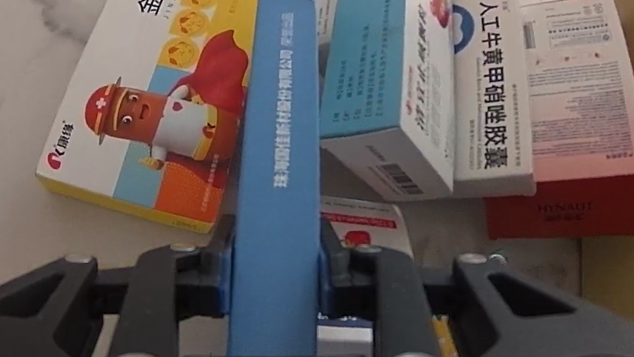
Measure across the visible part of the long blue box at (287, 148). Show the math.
Actual size ≈ 2.3 cm
Edges: (243, 146), (319, 150)
Apparent size = √((319 − 243)² + (150 − 146)²) = 76 px
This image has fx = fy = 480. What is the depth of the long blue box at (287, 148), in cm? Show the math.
Distance = focal length × actual size / apparent size = 480 × 2.3 / 76 = 14.5 cm
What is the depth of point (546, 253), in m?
0.273
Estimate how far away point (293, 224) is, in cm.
13.2
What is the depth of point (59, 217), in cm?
23.1
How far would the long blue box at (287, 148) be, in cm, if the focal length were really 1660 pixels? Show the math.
Distance = focal length × actual size / apparent size = 1660 × 2.3 / 76 = 50.2 cm
